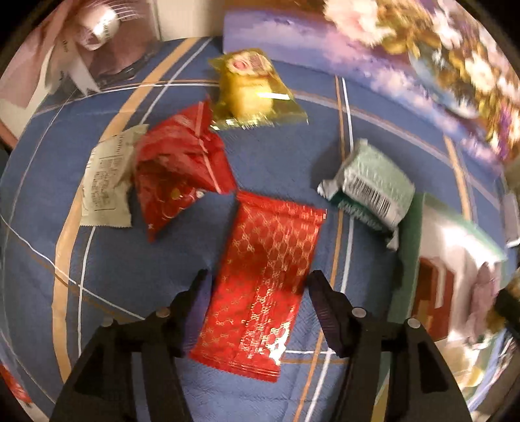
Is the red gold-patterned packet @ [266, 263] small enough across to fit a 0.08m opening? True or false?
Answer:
True
